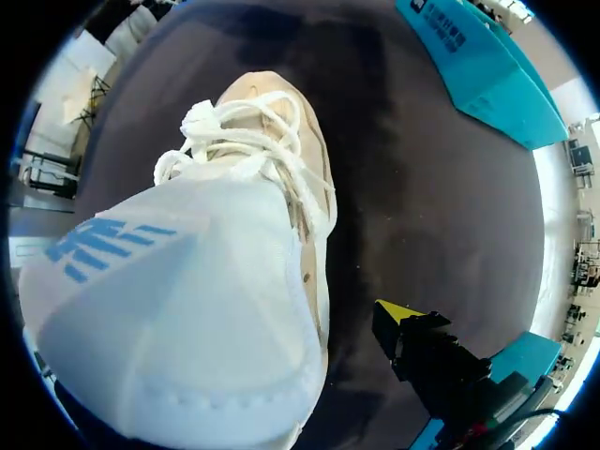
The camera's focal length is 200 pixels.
| camera depth of pixel column 320, row 71 | 176 millimetres |
| direct distance pixel column 439, row 267–pixel column 463, row 152 | 154 millimetres |
| camera depth of pixel column 361, row 221 | 176 millimetres |
| pixel column 463, row 152 depth (from camera) | 187 millimetres |
